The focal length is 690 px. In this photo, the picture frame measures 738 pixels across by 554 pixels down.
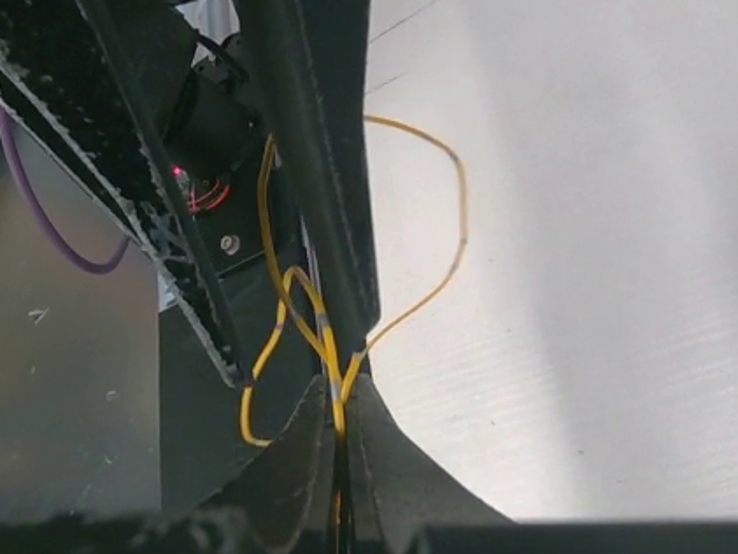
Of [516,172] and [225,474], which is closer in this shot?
[516,172]

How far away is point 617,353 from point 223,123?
0.286m

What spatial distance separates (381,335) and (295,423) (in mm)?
275

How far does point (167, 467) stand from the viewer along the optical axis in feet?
1.422

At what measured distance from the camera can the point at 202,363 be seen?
44.7 cm

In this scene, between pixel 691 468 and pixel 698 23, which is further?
pixel 698 23

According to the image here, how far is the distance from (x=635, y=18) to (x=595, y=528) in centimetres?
38.1

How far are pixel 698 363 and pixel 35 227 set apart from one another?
0.556 m

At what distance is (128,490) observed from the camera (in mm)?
448

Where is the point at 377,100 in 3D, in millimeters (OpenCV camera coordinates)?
(5, -113, 444)

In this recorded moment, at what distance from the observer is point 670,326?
305 mm

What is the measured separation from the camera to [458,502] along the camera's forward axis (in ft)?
0.265

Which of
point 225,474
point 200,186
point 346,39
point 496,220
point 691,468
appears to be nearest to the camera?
point 346,39

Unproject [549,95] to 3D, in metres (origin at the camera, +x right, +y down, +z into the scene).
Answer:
(0.097, -0.098, 0.376)

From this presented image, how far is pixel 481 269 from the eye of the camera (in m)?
0.366

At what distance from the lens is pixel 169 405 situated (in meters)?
0.450

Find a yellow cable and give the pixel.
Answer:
(463,220)

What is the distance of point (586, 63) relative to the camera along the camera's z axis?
1.214 feet
